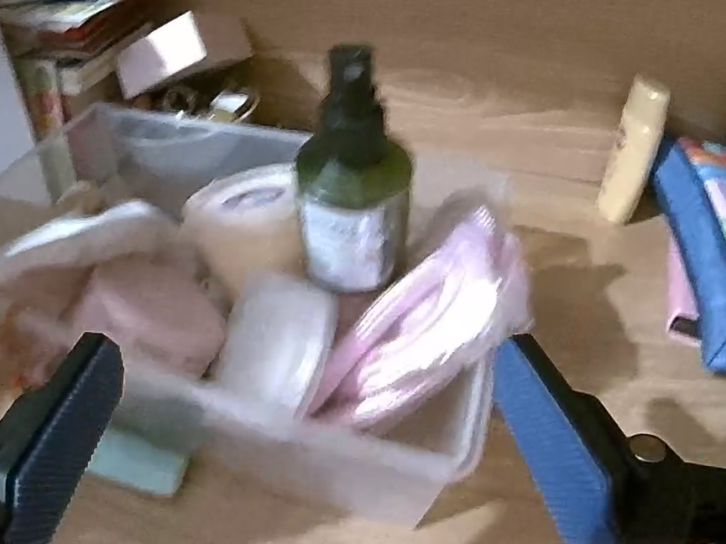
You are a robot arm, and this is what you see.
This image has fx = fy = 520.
Which of the dark green spray bottle at (354, 183) or the cream tube at (632, 150) could a straight wire from the camera reach using the shorter length?
The dark green spray bottle.
Consider two statements: the cream tube at (632, 150) is to the right of the white jar at (276, 339), and the cream tube at (632, 150) is to the left of the white jar at (276, 339). Which statement fails, the first claim or the second claim?
The second claim.
If the camera turned away from the cream tube at (632, 150) by mistake, from which edge of the view would the cream tube at (632, 150) leave, left or right?
Right.
